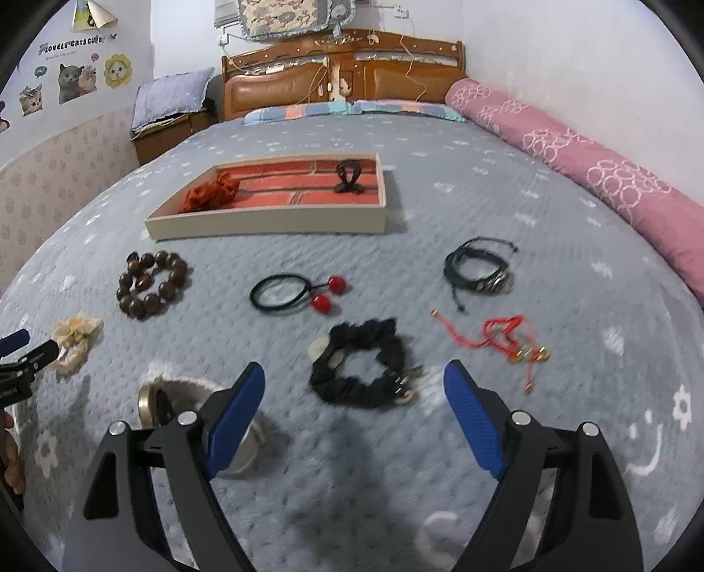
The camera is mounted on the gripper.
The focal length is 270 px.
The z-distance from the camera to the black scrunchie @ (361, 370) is 17.3 cm.
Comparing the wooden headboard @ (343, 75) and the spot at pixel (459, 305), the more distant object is the wooden headboard @ (343, 75).
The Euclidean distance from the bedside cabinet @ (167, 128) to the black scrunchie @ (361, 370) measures 211.9 cm.
